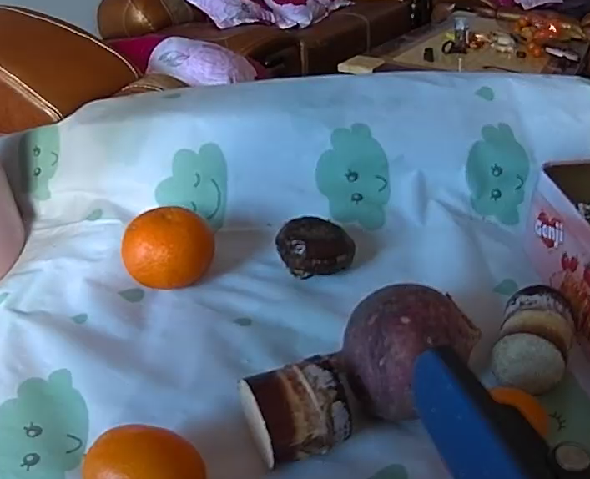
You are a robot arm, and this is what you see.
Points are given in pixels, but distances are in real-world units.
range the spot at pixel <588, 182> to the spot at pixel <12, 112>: 109.8 cm
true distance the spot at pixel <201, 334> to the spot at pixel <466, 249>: 14.9 cm
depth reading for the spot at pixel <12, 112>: 98.1 cm
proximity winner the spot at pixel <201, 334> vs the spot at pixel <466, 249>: the spot at pixel <201, 334>
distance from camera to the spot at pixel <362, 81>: 32.7 cm
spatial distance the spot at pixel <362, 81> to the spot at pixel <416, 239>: 11.5 cm
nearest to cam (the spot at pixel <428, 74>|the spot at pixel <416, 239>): the spot at pixel <416, 239>
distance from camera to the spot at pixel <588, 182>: 26.7 cm
